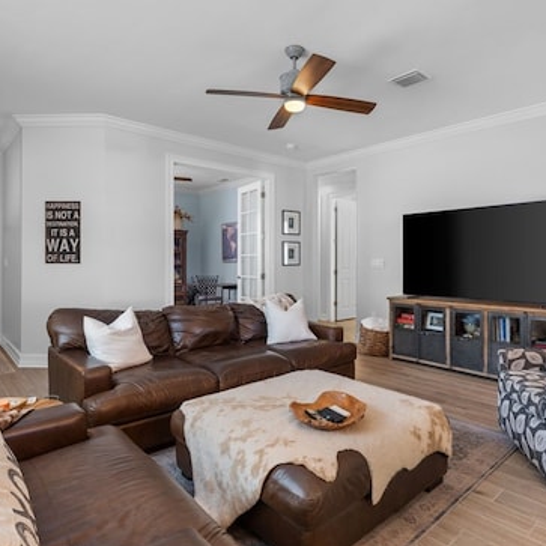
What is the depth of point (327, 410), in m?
2.107
